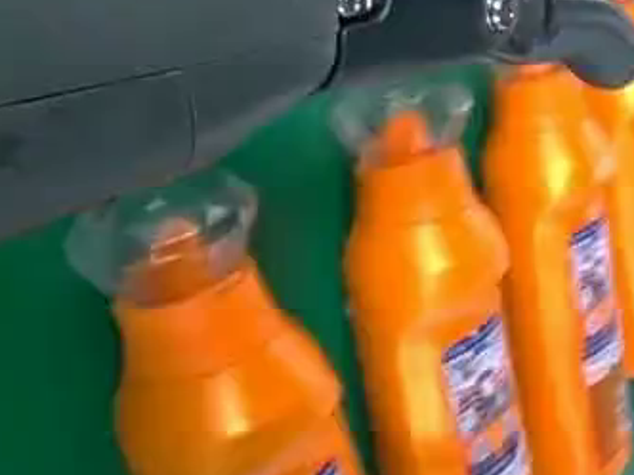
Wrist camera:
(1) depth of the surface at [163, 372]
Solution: 30.2 centimetres
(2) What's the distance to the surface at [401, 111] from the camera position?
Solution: 36.8 centimetres
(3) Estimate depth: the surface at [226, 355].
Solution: 30.2 centimetres
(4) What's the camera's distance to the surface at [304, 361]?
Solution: 32.4 centimetres
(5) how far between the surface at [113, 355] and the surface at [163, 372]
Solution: 3.8 centimetres
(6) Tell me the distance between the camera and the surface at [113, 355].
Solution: 33.1 centimetres
